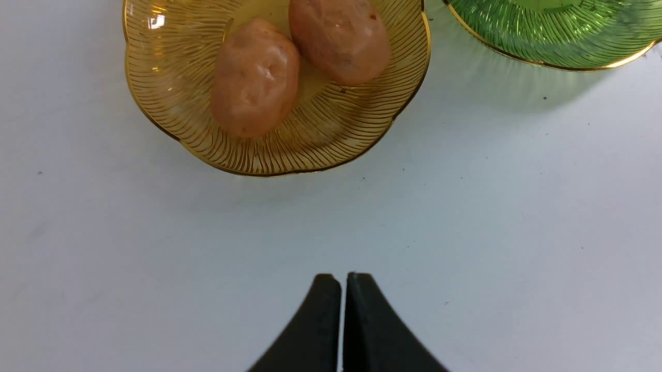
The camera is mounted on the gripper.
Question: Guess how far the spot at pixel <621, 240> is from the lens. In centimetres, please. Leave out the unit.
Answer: 41

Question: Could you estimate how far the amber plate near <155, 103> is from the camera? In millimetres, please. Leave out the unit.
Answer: 373

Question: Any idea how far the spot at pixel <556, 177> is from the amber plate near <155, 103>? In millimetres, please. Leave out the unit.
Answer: 346

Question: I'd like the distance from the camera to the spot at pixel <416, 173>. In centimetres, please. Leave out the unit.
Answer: 41

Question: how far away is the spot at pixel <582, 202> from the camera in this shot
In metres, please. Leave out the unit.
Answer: 0.41

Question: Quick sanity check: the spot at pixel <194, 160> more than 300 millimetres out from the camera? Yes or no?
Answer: Yes.

